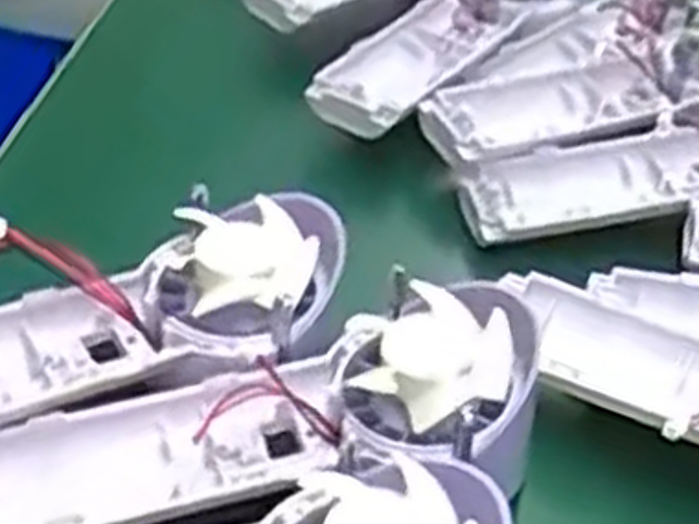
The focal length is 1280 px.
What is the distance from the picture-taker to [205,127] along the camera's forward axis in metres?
0.598

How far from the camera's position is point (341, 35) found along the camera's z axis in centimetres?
57.2

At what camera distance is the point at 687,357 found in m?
0.405

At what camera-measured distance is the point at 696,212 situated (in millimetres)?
472

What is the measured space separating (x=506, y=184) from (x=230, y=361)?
0.157 meters

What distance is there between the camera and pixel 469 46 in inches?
22.51

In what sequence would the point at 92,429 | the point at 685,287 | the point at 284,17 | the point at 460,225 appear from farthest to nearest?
1. the point at 284,17
2. the point at 460,225
3. the point at 685,287
4. the point at 92,429

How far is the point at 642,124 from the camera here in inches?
20.38

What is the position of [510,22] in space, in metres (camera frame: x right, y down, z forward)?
(0.071, -0.106, 0.568)

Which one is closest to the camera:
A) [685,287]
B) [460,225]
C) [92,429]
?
[92,429]

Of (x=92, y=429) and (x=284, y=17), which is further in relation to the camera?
(x=284, y=17)

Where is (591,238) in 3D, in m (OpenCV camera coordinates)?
(0.089, -0.009, 0.469)

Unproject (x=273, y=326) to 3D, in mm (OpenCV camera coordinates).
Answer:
(-23, 19, 389)

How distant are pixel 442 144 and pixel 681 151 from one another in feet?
0.317

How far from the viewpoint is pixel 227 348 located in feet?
1.268

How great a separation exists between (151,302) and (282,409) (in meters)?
0.057

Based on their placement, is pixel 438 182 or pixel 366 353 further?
pixel 438 182

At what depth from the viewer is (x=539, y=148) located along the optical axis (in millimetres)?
498

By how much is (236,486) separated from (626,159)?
0.231 metres

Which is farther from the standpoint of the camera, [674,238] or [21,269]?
[674,238]

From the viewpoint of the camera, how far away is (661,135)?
510mm

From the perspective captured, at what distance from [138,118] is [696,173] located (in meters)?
0.276

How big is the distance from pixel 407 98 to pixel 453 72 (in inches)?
1.78
